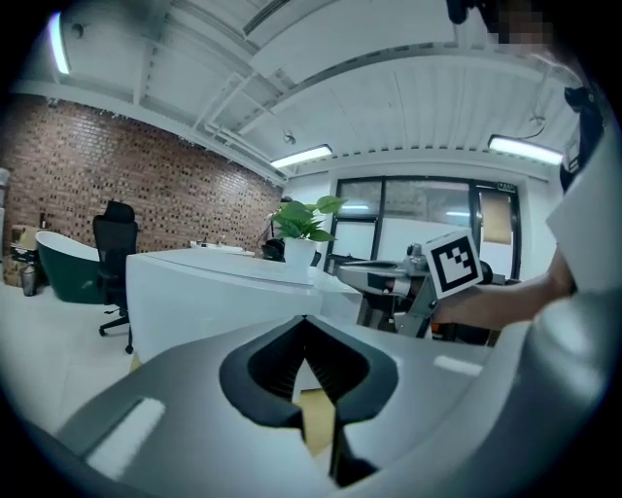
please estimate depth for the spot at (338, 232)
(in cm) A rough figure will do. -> 299 centimetres
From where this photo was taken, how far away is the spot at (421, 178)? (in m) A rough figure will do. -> 2.10 metres
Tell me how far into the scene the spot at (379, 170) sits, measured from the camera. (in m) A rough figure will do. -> 2.40 metres
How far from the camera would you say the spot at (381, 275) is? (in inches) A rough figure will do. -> 7 inches
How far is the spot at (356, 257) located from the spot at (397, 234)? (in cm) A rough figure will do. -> 87 centimetres
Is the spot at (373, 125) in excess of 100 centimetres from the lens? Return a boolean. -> true
